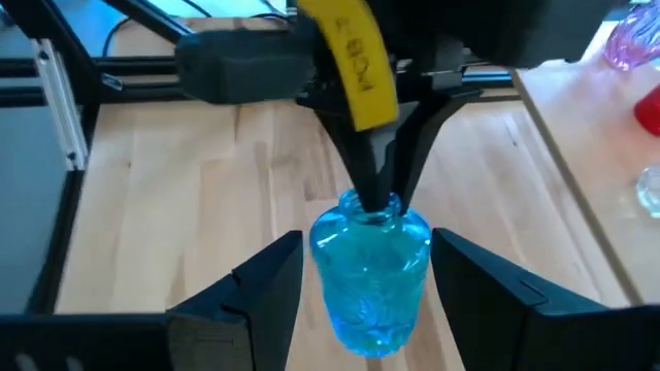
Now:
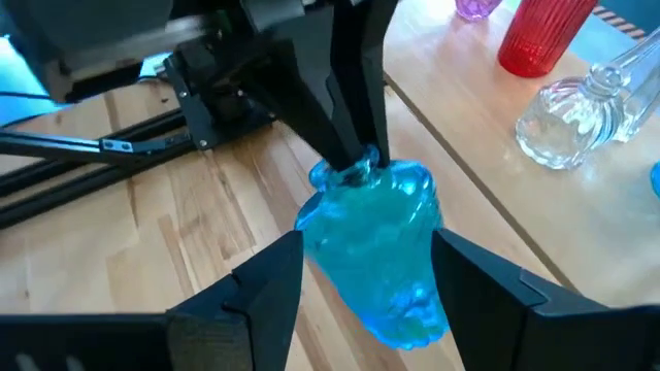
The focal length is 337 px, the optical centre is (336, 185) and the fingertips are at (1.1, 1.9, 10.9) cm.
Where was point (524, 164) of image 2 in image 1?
[638, 212]
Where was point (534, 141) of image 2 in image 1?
[654, 194]
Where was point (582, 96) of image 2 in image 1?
out of view
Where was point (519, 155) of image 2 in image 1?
[634, 202]
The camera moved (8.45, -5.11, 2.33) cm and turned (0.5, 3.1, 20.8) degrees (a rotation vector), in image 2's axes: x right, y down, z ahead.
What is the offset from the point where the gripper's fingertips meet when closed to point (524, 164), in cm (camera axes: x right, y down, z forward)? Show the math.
In image 1: (638, 212)
Lens distortion: small
Corrected for the turn = (638, 212) rotated by (-0.5, -3.1, -20.8) degrees = (598, 113)
Parallax in x = 598 - 524 = 74 px
Pixels from centre = 598 - 336 = 262 px
Depth = (focal length * move right - pixels from centre * move ahead) / parallax = (337 * 8.45 - 262 * 2.33) / 74 = (2847.65 - 610.46) / 74 = 2237.19 / 74 = 30.2 cm
Right of the camera ≈ 17.0 cm
Down from the camera ≈ -1.9 cm
From the fingertips = (right, down, depth) - fingertips = (17.0, -1.9, 30.2) - (1.1, 1.9, 10.9) = (15.9, -3.8, 19.3) cm
Between the fingers? no
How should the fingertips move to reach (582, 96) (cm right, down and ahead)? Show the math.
In image 1: out of view, so can't triangulate
Estimated depth ≈ 25.2 cm
Right of the camera ≈ 18.7 cm
Down from the camera ≈ -6.8 cm
From the fingertips = (right, down, depth) - fingertips = (18.7, -6.8, 25.2) - (1.1, 1.9, 10.9) = (17.6, -8.7, 14.3) cm
Between the fingers? no
